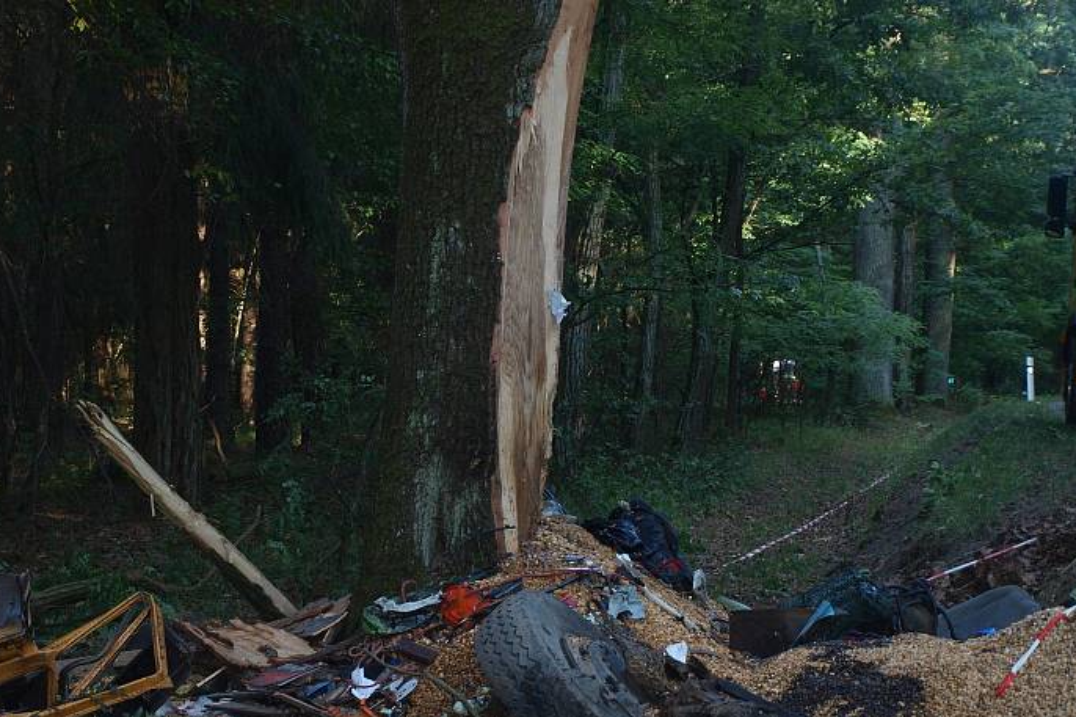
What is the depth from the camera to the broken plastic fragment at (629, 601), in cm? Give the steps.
Edge pixels: (607, 606), (645, 606)
True span parallel to the image plane ≈ 23.2 cm
Apparent span = 645 − 607 = 38 px
Focal length ≈ 1220 px
Depth = focal length × true span / apparent span = 1220 × 23.2 / 38 = 744.8 cm
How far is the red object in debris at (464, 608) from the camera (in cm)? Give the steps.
Edge pixels: (439, 604), (489, 604)
True span parallel to the image plane ≈ 29.3 cm
Apparent span = 489 − 439 = 50 px
Depth = focal length × true span / apparent span = 1220 × 29.3 / 50 = 714.9 cm
